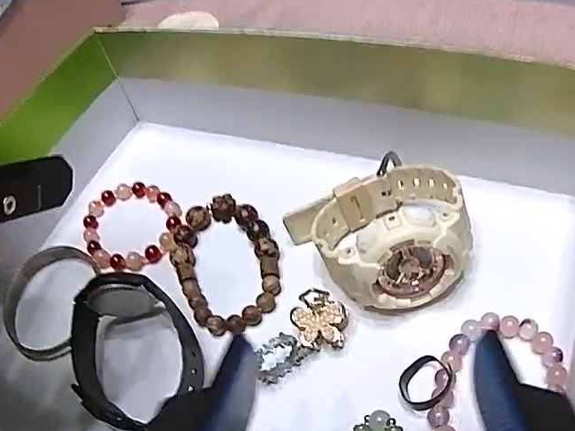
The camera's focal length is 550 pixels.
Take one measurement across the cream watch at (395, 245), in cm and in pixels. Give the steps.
Physical size ≈ 6.3 cm
Edge pixels: (355, 179), (431, 303)
Apparent size = √((431 − 355)² + (303 − 179)²) = 145 px
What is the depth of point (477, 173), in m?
0.255
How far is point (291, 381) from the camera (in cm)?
20.6
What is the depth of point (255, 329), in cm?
22.3
